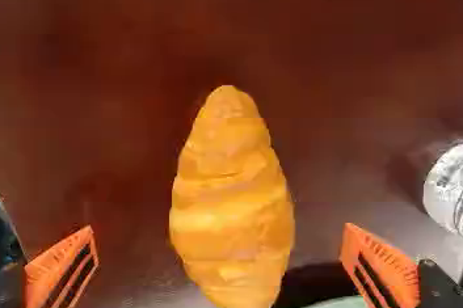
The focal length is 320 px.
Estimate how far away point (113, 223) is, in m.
0.192
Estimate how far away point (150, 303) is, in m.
0.212
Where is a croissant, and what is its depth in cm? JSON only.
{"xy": [230, 219], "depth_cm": 15.3}
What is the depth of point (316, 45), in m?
0.179
